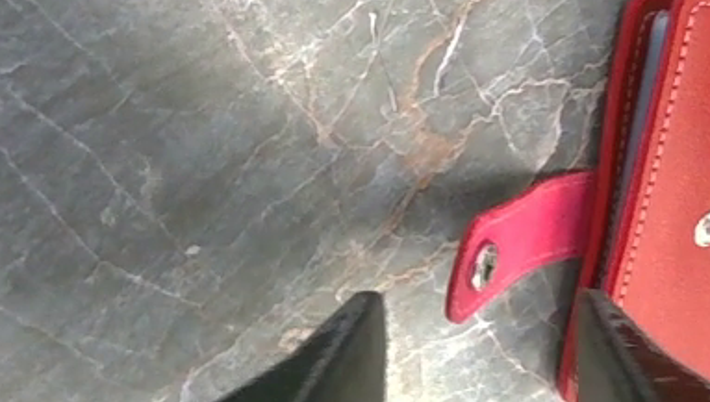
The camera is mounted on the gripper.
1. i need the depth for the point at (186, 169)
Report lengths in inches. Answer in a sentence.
The point at (186, 169) is at a depth of 5.6 inches.
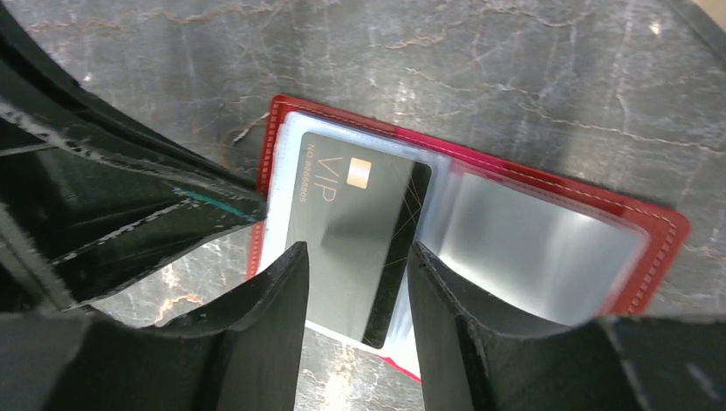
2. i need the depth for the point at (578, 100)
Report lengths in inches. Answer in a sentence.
The point at (578, 100) is at a depth of 4.9 inches.
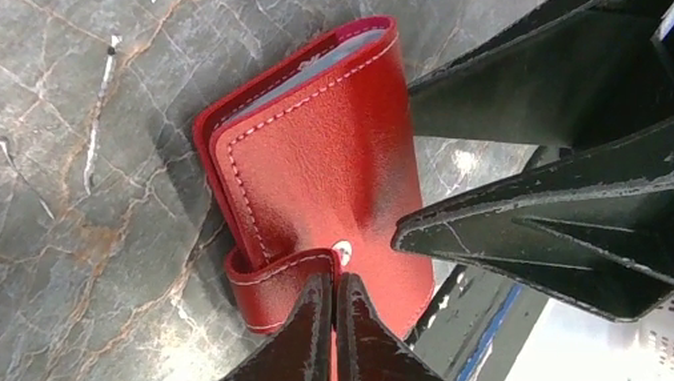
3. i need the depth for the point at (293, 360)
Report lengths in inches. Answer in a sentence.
The point at (293, 360) is at a depth of 3.5 inches.
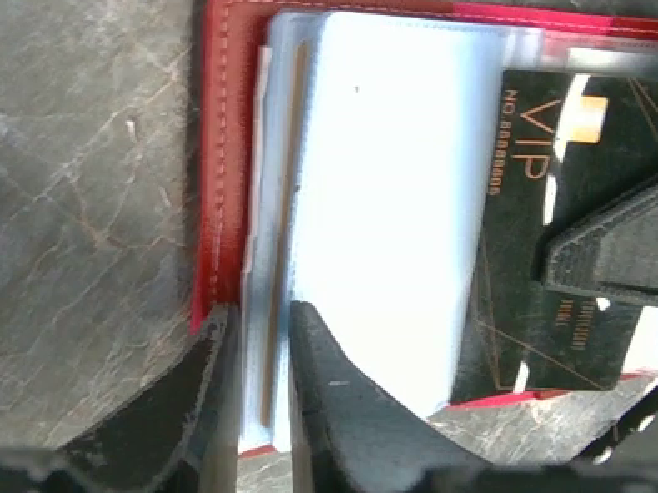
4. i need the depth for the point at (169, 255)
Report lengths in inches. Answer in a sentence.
The point at (169, 255) is at a depth of 5.7 inches.
